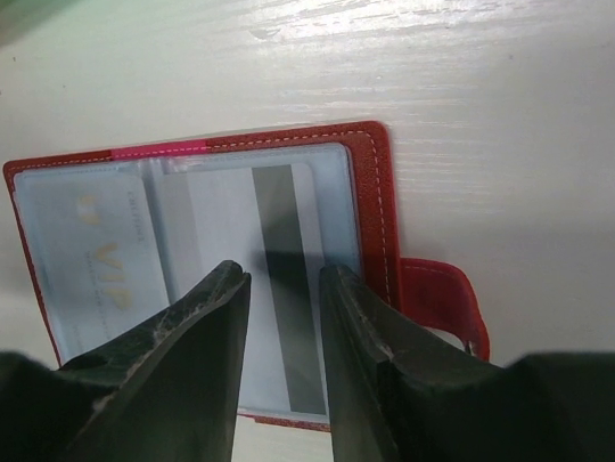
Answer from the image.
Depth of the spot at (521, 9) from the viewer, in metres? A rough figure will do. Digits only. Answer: 0.12
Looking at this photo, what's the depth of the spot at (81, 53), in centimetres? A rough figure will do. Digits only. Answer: 17
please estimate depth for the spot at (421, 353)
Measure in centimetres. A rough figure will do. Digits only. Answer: 8
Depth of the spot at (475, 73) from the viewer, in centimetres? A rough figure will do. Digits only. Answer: 13
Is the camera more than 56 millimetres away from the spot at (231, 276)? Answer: Yes
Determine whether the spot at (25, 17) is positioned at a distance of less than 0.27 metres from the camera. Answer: Yes
